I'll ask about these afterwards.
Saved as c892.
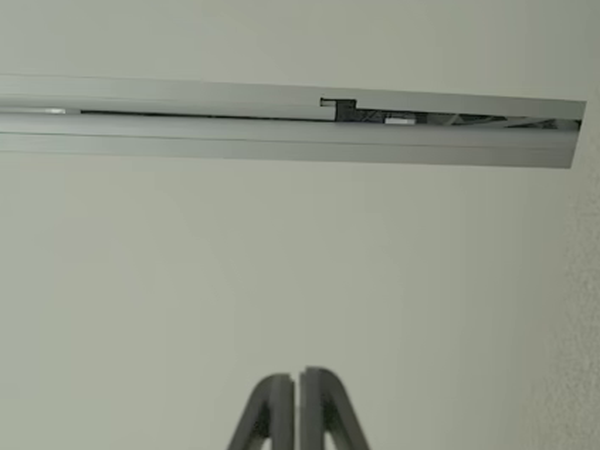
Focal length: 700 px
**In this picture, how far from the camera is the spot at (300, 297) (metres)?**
0.748

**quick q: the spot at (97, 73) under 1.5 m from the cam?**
Yep

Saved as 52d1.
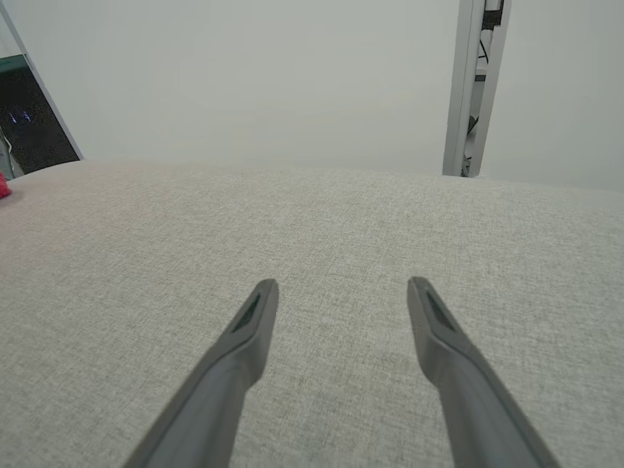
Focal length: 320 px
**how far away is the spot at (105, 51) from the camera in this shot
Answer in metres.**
0.729

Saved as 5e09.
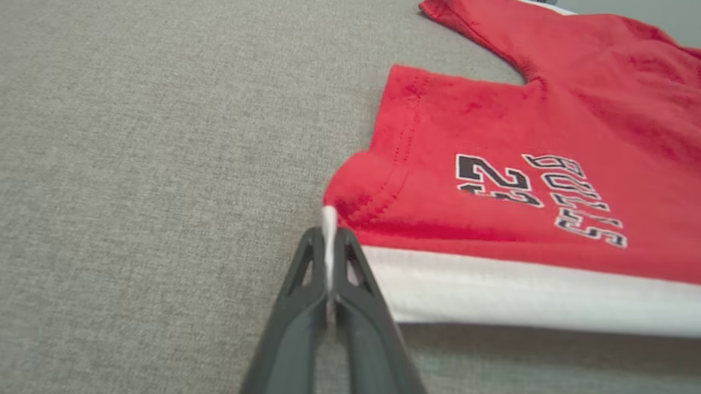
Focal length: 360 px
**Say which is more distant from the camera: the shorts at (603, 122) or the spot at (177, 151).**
shorts at (603, 122)

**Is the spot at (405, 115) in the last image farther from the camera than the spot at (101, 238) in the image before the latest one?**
Nope

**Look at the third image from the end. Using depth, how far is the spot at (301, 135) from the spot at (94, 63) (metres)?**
0.203

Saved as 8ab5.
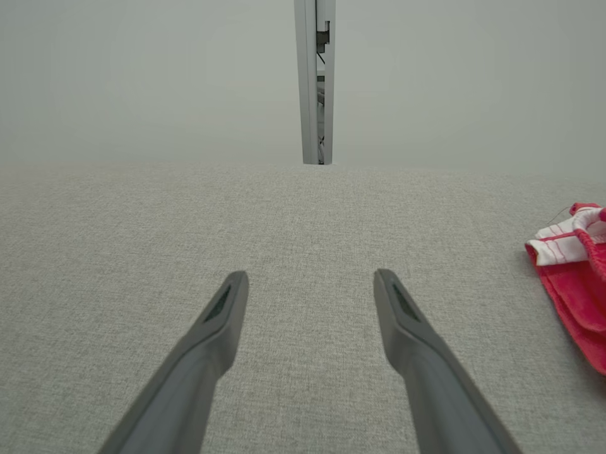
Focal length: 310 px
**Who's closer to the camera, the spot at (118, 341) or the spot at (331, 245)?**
spot at (118, 341)

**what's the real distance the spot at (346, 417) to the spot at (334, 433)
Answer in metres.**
0.009

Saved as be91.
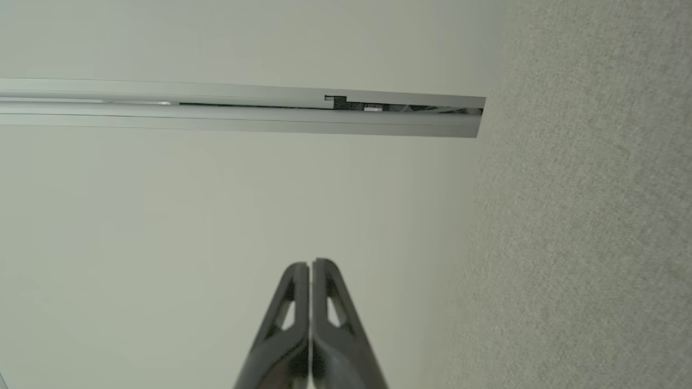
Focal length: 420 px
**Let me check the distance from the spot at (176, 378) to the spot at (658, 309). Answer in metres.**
0.911

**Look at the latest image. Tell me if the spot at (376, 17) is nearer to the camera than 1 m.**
Yep

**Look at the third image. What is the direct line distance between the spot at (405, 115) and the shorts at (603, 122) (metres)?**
0.119

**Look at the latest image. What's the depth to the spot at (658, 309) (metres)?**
0.173

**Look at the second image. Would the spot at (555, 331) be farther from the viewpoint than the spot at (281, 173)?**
Nope

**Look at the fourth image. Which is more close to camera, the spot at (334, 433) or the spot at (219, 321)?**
spot at (219, 321)

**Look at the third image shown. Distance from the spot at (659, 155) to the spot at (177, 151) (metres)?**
0.240

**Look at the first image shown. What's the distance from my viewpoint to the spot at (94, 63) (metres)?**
0.674

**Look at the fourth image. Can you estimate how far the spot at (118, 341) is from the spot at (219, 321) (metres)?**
0.138

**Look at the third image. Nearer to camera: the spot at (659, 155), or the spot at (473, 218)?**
spot at (473, 218)

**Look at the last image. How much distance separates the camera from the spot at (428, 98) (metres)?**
0.696

